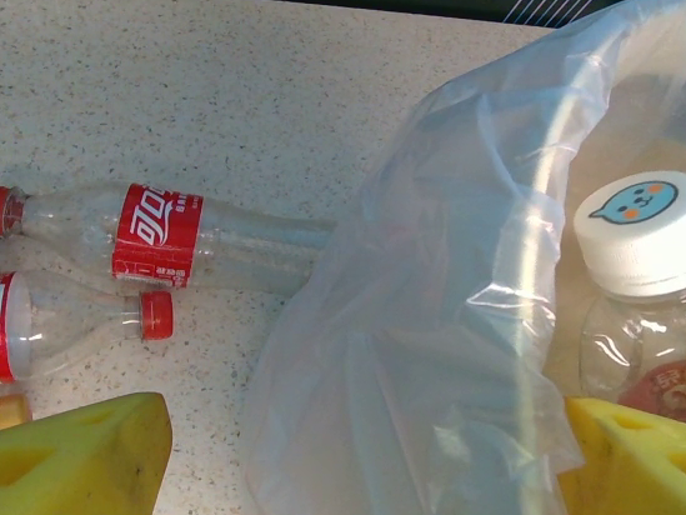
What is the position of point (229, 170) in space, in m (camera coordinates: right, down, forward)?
(-0.091, -0.070, 0.392)

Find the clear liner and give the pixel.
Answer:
[427,319]

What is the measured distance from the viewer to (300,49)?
0.463 metres

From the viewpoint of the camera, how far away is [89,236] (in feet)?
0.955

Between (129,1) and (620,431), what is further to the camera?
(129,1)

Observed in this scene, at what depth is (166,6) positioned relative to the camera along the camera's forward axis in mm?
426

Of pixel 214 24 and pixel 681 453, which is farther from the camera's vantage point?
pixel 214 24

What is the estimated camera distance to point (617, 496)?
7.1 cm

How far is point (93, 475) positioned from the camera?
70 millimetres

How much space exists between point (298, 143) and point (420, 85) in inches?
6.48

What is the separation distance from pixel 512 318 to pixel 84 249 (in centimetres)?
28.8

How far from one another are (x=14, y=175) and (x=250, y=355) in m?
0.205

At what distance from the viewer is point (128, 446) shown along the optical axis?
80 mm

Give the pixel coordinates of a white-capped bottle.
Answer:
(650,238)

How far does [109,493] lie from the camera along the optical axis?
0.074 metres

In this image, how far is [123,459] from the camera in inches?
3.07

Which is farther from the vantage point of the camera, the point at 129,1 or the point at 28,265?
the point at 129,1

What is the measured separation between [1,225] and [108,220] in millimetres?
62

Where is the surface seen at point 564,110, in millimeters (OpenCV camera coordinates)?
(39, -26, 84)
